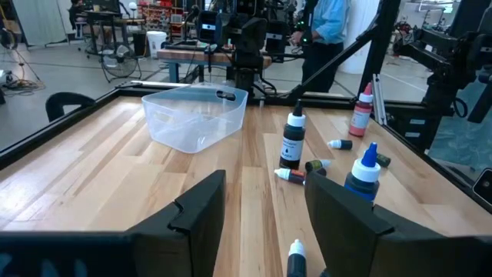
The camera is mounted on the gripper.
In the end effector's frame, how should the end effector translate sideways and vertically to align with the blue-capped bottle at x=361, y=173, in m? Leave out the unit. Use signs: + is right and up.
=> 0.108, -0.065
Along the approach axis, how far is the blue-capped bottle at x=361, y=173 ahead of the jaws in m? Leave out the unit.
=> 0.135
